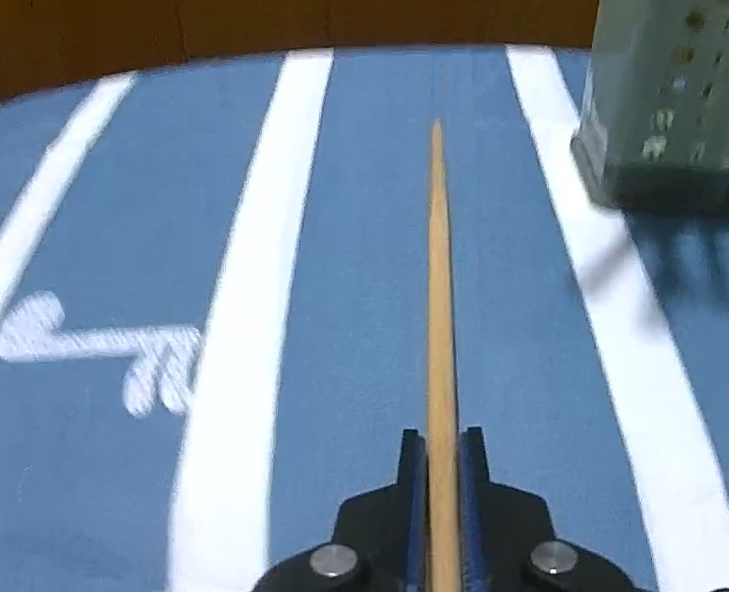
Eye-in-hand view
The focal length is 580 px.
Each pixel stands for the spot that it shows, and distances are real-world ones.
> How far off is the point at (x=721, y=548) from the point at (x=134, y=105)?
35.3 centimeters.
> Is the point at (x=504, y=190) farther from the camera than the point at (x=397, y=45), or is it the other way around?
The point at (x=397, y=45).
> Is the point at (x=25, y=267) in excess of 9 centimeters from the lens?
Yep.
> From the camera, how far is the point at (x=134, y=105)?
31.3 centimeters.
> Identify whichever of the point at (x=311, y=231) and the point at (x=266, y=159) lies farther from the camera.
The point at (x=266, y=159).
